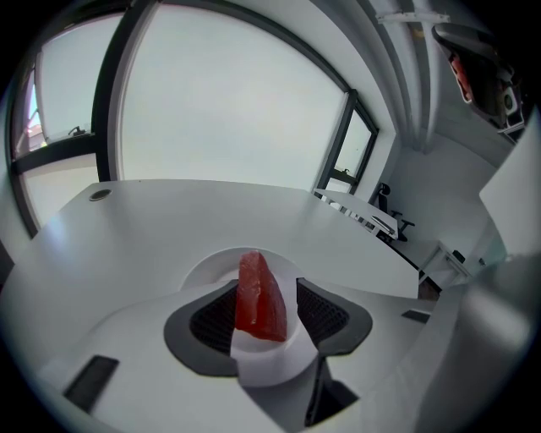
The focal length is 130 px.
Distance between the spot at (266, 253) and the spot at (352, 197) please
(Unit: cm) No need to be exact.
126 cm
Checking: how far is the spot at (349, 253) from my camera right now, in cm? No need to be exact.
29 cm
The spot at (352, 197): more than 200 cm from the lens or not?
no
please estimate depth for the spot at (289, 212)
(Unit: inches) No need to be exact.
15 in
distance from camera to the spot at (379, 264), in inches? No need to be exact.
11 in
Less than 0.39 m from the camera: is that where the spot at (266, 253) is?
yes
